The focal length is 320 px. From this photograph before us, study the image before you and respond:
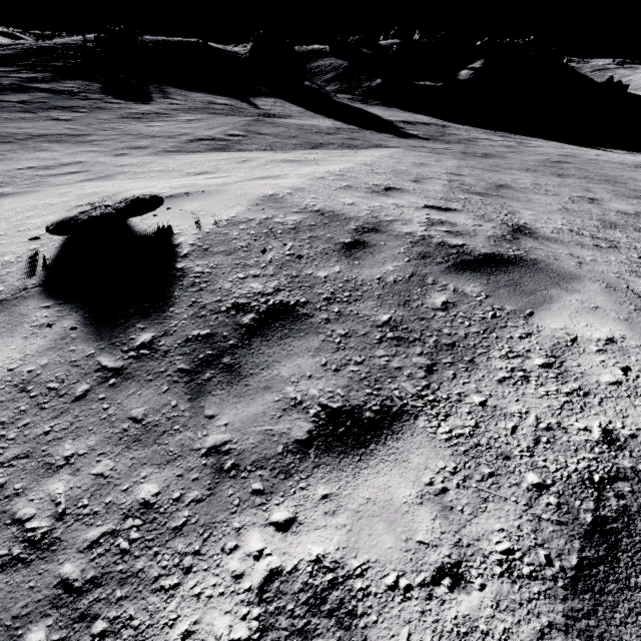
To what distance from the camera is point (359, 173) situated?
6180mm

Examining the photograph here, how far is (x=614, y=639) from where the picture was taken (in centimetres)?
106

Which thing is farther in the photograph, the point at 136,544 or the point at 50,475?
the point at 50,475

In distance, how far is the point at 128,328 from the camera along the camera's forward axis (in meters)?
2.28

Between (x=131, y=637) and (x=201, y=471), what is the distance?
608 mm

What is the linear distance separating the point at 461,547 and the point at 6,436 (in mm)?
2280

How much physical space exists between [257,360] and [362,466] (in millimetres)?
946

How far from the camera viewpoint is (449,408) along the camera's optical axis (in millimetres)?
1934

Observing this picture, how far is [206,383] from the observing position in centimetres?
200

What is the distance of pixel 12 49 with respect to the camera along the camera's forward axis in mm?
21000

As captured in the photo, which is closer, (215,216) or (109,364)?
(109,364)

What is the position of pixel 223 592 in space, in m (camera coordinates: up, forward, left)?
(-1.06, 1.25, 0.38)

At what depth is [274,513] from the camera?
4.90ft

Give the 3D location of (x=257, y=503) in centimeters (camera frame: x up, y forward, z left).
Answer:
(-88, 154, 30)

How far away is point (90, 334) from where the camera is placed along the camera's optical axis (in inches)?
87.4

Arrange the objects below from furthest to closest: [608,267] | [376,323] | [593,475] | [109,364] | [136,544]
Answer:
1. [608,267]
2. [376,323]
3. [109,364]
4. [593,475]
5. [136,544]

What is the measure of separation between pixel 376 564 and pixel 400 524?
0.63 feet

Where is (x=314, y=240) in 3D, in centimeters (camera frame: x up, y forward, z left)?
(83, 333, 6)

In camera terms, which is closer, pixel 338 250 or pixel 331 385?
pixel 331 385

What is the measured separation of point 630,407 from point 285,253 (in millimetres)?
2720

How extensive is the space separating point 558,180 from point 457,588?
1220 cm

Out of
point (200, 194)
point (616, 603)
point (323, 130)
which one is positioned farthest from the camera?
point (323, 130)

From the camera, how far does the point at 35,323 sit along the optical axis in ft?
7.59
